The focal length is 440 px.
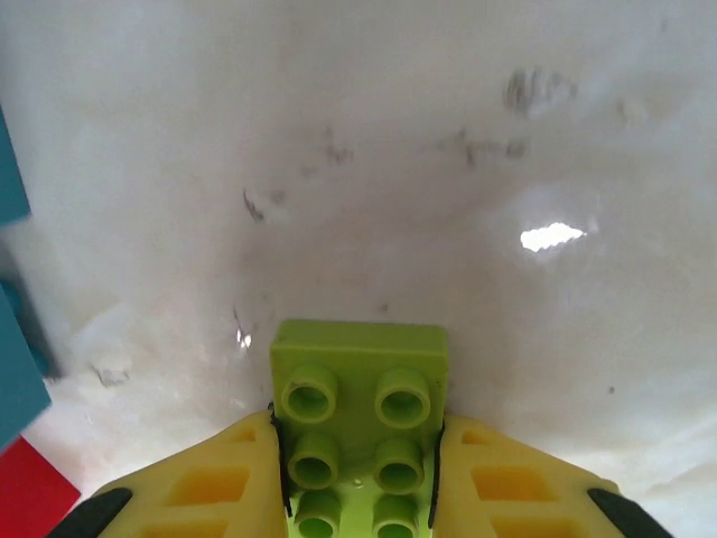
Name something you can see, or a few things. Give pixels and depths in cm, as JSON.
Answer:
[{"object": "lime brick", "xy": [359, 387], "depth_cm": 8.0}]

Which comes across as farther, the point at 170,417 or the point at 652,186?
the point at 170,417

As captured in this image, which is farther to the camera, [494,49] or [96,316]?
[96,316]

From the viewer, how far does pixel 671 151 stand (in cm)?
6.7

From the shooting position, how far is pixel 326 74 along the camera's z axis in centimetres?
6.8

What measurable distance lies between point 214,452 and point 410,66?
0.070 meters

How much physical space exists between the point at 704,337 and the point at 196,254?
0.310 ft

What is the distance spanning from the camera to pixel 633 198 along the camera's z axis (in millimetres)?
71

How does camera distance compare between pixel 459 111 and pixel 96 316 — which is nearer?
pixel 459 111

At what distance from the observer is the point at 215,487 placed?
2.79 inches

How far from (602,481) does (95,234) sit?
96 millimetres

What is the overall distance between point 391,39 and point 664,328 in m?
0.069

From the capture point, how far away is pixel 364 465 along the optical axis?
0.087 m

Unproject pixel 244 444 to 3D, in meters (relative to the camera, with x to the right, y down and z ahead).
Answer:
(-0.020, 0.030, 0.077)

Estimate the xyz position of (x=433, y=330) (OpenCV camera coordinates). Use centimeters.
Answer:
(1.4, 1.1, 8.3)

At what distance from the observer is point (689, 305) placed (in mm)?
77

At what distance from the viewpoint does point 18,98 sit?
74 millimetres

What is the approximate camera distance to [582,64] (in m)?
0.064
